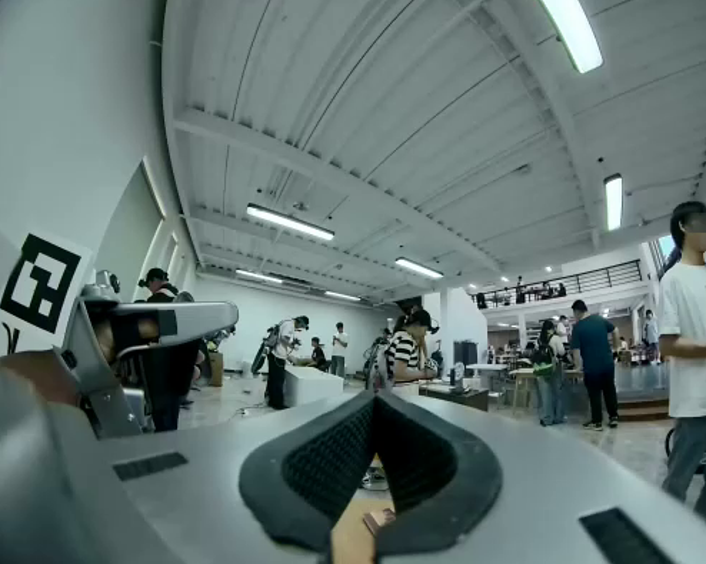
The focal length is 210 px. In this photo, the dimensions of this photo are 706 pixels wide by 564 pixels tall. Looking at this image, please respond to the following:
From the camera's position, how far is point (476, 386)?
1.655m

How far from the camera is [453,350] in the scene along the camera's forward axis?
15.574 feet

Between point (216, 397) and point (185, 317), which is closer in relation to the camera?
point (185, 317)

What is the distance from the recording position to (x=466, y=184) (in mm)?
2055

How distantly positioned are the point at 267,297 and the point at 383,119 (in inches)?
191.83

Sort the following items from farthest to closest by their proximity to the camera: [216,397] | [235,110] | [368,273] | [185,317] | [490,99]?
[368,273] > [216,397] > [235,110] > [490,99] > [185,317]

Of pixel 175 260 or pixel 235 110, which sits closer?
pixel 235 110

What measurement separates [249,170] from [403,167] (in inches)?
68.41

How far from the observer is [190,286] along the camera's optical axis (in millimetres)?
4712

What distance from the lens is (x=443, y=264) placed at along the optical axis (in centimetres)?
433.3

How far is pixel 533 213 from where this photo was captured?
7.299 ft

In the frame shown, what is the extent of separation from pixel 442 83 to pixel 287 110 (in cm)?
124.2

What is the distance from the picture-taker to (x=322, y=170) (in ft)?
6.638

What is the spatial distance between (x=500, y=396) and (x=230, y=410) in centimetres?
479.9

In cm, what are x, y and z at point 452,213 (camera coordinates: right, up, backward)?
(131.2, 91.9, -259.6)

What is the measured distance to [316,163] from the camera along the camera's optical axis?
1990mm

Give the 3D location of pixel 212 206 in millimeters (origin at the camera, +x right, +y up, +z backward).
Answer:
(-2194, 1153, -2948)

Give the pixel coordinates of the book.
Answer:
(383,520)
